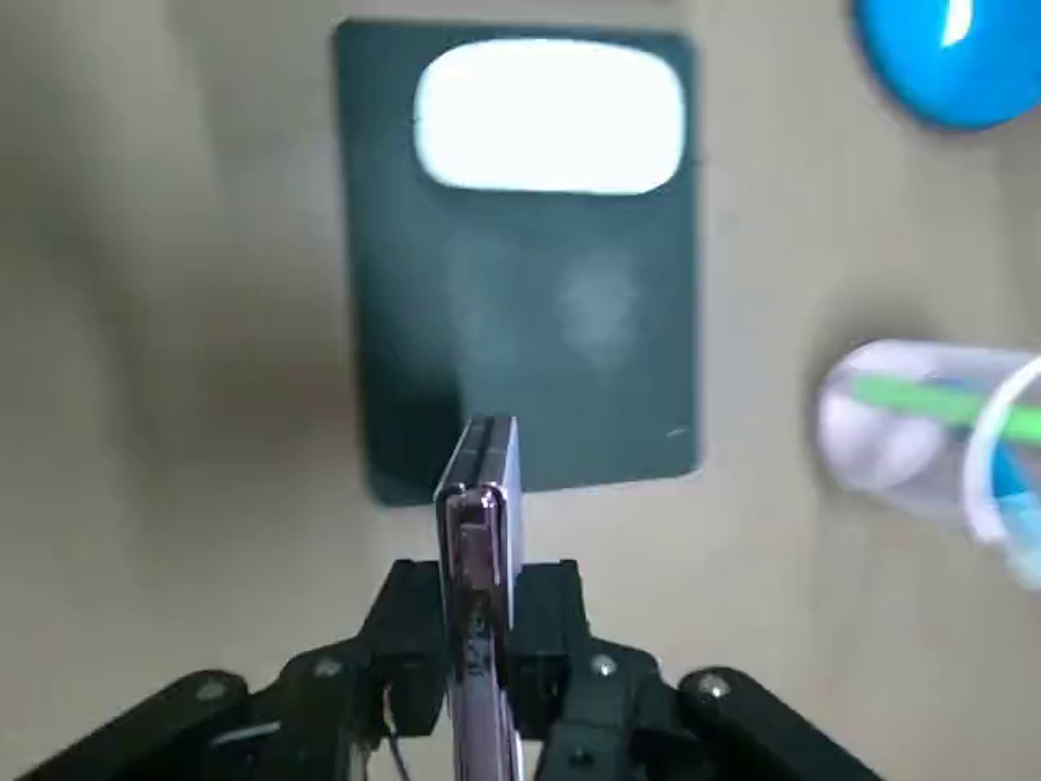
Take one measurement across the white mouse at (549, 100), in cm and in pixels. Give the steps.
Real size ≈ 5.9 cm
Edges: (546, 190), (552, 39)
Size in pixels = sqrt((552 - 546)^2 + (190 - 39)^2) = 151 px
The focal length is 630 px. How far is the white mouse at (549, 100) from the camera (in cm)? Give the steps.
Depth = focal length * real size / size in pixels = 630 * 5.9 / 151 = 24.6 cm
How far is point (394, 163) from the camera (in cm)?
26.8
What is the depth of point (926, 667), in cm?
36.7
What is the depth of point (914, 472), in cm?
27.0
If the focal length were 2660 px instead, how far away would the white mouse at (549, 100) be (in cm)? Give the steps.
Depth = focal length * real size / size in pixels = 2660 * 5.9 / 151 = 103.9 cm
